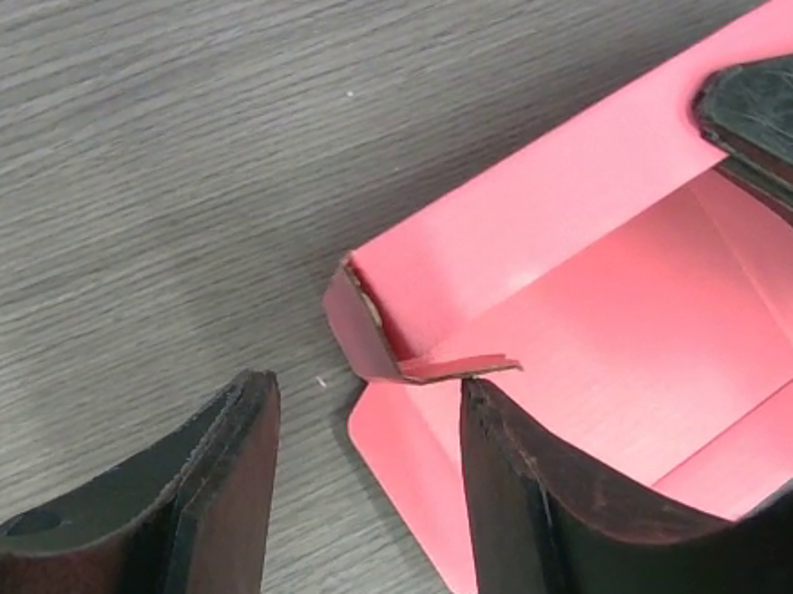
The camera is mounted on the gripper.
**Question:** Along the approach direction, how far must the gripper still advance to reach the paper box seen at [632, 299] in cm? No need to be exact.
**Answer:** 6

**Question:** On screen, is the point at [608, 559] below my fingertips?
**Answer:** yes

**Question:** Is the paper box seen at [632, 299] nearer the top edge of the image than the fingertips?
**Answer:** yes

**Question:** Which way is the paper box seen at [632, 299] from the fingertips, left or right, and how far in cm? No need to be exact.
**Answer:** right: 8

